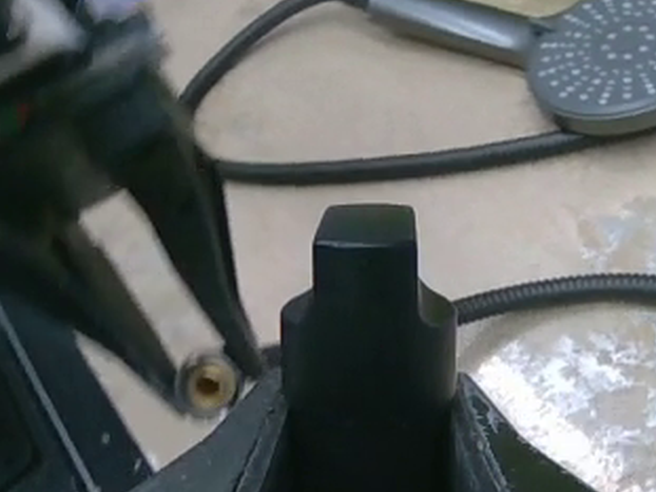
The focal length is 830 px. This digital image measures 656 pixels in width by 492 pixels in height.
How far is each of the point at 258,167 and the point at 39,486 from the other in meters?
0.238

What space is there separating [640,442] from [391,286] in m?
0.303

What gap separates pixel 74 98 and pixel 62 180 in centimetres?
4.7

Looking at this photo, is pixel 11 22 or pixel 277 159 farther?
pixel 277 159

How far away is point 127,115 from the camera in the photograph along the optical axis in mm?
205

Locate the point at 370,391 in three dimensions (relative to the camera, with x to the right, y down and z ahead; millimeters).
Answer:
(6, 19, 110)

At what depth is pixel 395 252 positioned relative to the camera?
4.13 inches

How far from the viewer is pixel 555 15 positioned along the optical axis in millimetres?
506

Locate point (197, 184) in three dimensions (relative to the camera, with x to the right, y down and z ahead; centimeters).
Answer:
(-3.6, -1.7, 23.5)

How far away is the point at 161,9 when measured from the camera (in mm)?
739

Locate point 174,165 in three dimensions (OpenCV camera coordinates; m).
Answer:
(-0.041, -0.021, 0.224)

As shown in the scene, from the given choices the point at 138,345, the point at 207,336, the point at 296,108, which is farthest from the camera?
the point at 296,108

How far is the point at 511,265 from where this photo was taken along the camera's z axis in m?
0.446

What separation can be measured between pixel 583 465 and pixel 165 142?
0.834 feet

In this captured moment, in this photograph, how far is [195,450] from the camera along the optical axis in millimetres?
102

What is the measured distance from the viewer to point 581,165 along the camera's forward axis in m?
0.464

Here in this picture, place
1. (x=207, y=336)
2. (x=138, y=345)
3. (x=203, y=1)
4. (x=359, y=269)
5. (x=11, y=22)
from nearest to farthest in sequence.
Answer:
(x=359, y=269), (x=11, y=22), (x=138, y=345), (x=207, y=336), (x=203, y=1)

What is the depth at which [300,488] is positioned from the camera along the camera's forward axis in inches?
4.65

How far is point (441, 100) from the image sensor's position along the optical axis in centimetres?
53.8

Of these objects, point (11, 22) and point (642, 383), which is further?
point (642, 383)

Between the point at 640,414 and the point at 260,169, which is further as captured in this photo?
the point at 260,169

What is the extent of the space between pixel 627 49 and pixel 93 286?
1.102 ft

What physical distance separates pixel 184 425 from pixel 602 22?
33.6 centimetres
